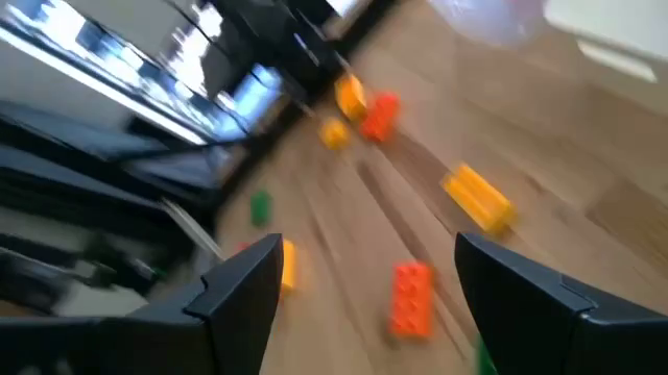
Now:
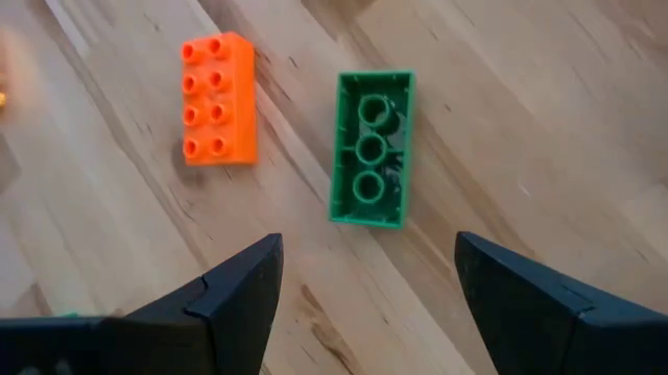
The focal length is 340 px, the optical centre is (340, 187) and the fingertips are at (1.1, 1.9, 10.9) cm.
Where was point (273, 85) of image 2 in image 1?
[443, 291]
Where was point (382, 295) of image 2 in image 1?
out of view
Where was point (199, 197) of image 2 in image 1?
[393, 356]
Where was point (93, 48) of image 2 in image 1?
[343, 260]
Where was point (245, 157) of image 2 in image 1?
[424, 333]
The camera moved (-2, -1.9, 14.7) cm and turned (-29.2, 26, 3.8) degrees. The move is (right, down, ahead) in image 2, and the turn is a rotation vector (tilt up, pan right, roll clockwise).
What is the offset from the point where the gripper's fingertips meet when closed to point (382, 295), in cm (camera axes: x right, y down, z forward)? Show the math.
In image 1: out of view, so can't triangulate
Depth ≈ 16.5 cm
Right of the camera = (x − centre x) × depth ÷ focal length = (382 − 340) × 16.5 ÷ 340 = 2.0 cm
Down from the camera = (y − centre y) × depth ÷ focal length = (295 − 187) × 16.5 ÷ 340 = 5.2 cm
Offset = (right, down, depth) − fingertips = (2.0, 5.2, 16.5) − (1.1, 1.9, 10.9) = (0.9, 3.3, 5.6) cm
Between the fingers? no
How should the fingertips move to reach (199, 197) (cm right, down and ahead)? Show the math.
In image 1: (393, 356)
Lens distortion: small
Corrected for the turn = (393, 356) rotated by (29.2, -26, -3.8) degrees = (239, 172)
Shift in x = 239 − 199 = 40 px
Pixels from centre = 239 − 340 = -101 px
Depth = (focal length × move right − pixels from centre × move ahead) ÷ shift = (340 × (-2) − (-101) × 14.7) ÷ 40 = (-680 − (-1484.7)) ÷ 40 = 804.7 ÷ 40 = 20.1 cm
Right of the camera = (x − centre x) × depth ÷ focal length = (199 − 340) × 20.1 ÷ 340 = -8.3 cm
Down from the camera = (y − centre y) × depth ÷ focal length = (197 − 187) × 20.1 ÷ 340 = 0.6 cm
Offset = (right, down, depth) − fingertips = (-8.3, 0.6, 20.1) − (1.1, 1.9, 10.9) = (-9.4, -1.3, 9.2) cm
Between the fingers? no
